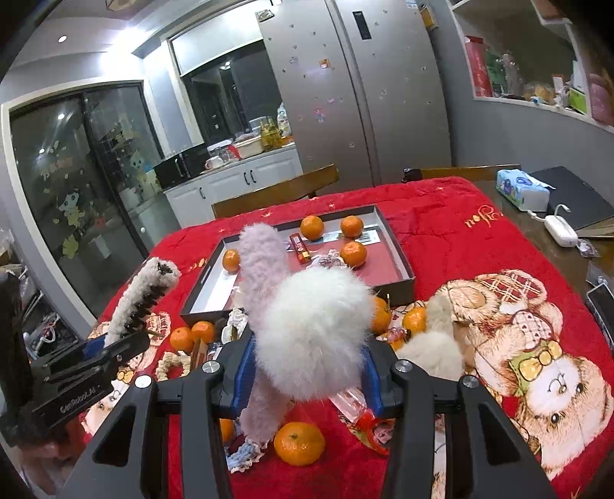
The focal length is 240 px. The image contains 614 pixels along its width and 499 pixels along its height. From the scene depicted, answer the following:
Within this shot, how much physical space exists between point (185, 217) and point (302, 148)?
1386 mm

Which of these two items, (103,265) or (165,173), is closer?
(103,265)

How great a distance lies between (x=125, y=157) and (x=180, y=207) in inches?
29.57

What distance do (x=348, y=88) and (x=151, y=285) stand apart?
4.202 ft

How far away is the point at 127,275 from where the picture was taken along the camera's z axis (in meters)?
1.543

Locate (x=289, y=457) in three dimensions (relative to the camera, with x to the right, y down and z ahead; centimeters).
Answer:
(-1.3, 15.4, 13.8)

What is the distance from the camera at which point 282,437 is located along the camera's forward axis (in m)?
0.151

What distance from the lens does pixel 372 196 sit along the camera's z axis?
0.526 metres

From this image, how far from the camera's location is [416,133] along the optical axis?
106.5 centimetres

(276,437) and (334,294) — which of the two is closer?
(334,294)

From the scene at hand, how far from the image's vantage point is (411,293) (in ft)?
0.840

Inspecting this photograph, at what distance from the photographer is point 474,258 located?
0.286m

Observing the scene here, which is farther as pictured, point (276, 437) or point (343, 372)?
point (276, 437)

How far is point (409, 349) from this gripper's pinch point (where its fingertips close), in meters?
0.083

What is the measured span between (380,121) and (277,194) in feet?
2.399

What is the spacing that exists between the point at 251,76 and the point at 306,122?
115.0 centimetres

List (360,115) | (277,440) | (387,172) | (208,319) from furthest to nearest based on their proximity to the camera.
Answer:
(387,172) → (360,115) → (208,319) → (277,440)

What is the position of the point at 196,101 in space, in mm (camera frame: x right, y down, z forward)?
(-1093, -1583, 1781)

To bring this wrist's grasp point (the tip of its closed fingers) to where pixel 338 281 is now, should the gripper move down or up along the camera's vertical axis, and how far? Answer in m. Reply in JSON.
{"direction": "up", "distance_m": 0.028}

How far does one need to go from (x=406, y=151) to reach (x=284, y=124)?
0.988 m

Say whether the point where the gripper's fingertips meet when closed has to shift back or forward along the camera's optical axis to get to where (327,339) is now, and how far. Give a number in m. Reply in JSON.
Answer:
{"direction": "back", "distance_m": 0.048}

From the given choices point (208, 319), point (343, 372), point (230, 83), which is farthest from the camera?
point (230, 83)

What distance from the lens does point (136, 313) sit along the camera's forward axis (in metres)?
0.160

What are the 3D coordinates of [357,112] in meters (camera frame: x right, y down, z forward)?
(0.274, -0.786, 1.059)

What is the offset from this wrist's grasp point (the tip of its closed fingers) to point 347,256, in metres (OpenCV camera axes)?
(0.056, -0.042, 0.196)

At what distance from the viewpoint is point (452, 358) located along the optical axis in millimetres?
131

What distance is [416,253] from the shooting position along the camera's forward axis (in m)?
0.332
